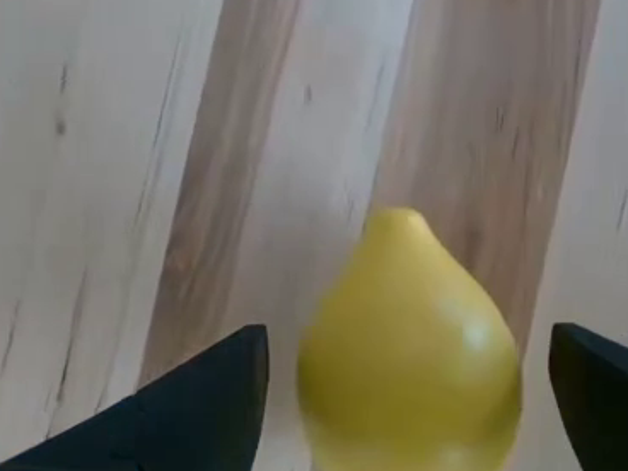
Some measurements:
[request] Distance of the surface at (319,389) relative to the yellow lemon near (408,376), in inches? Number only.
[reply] 0.6
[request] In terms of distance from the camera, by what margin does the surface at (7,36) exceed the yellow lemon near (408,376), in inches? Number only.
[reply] 1.9
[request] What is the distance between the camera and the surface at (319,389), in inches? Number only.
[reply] 3.8
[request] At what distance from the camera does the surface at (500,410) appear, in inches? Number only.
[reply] 3.5
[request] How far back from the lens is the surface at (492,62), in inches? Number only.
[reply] 5.2
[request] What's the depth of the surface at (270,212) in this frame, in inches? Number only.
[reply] 5.2
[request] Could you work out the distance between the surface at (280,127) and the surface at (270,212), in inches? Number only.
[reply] 0.8
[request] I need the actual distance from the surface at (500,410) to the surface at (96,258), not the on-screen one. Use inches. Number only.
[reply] 3.8
